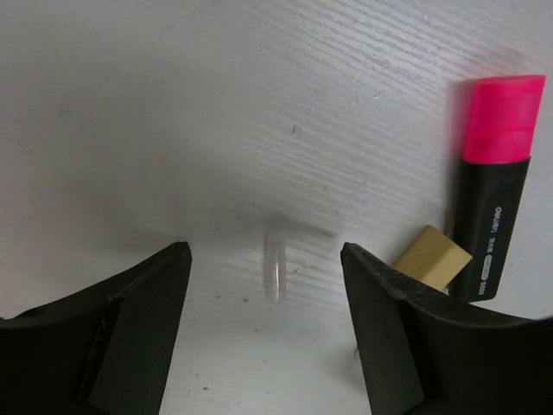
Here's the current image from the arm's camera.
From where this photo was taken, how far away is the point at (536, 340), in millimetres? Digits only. 43
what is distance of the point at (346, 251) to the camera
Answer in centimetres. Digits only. 14.3
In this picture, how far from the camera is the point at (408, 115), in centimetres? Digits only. 13.8
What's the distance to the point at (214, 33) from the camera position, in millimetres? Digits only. 121
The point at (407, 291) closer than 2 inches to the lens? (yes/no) No.
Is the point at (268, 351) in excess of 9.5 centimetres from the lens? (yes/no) Yes.
